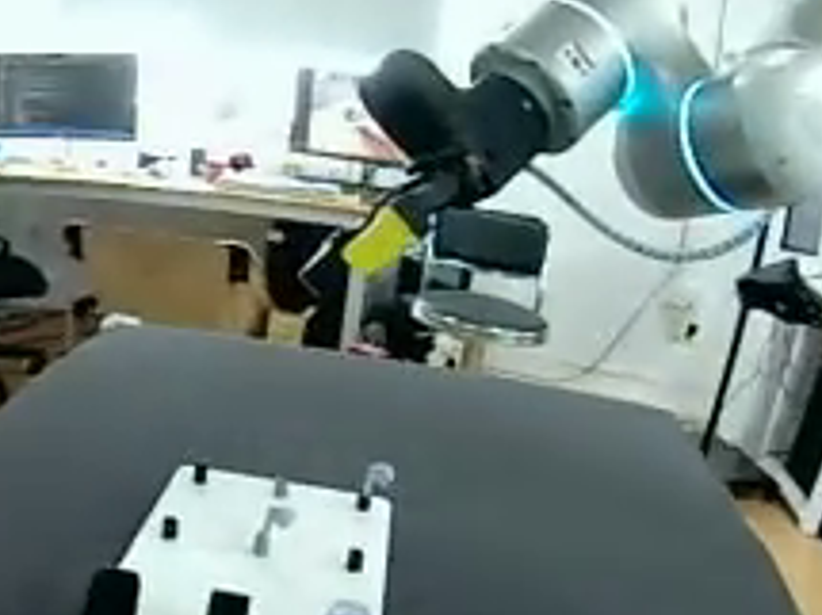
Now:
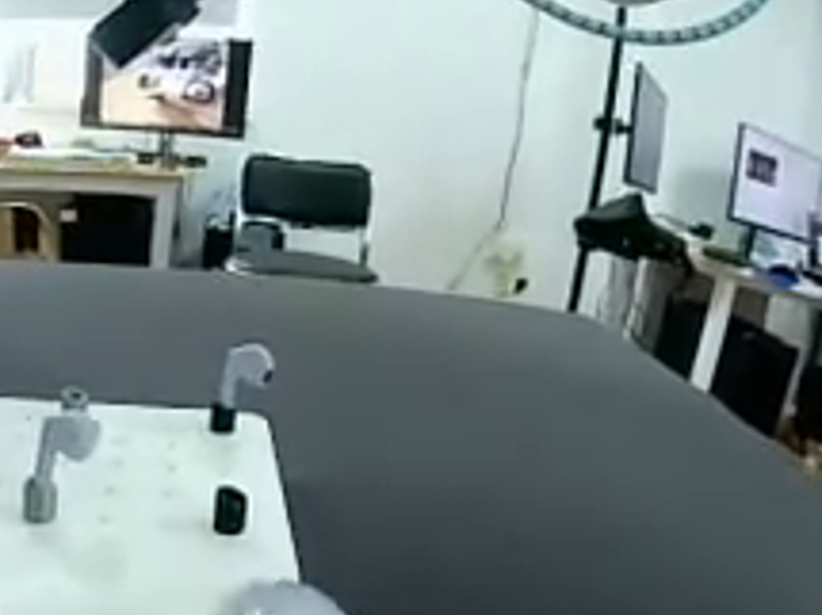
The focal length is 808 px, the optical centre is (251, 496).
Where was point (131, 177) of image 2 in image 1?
[335, 209]
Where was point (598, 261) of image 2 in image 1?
[758, 319]
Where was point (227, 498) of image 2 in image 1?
[354, 553]
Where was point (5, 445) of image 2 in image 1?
[244, 509]
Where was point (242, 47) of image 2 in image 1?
hidden
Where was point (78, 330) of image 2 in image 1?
[284, 416]
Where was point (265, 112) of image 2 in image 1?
hidden
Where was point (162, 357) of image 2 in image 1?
[337, 444]
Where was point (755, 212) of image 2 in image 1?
out of view
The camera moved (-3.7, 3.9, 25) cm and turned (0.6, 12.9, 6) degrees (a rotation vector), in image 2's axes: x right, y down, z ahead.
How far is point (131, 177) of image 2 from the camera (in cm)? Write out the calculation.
In image 1: (335, 209)
Lens distortion: too large to triangulate
Estimated depth ≈ 208.0 cm
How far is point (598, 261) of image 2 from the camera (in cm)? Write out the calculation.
In image 1: (758, 319)
Lens distortion: too large to triangulate
Estimated depth ≈ 269.3 cm
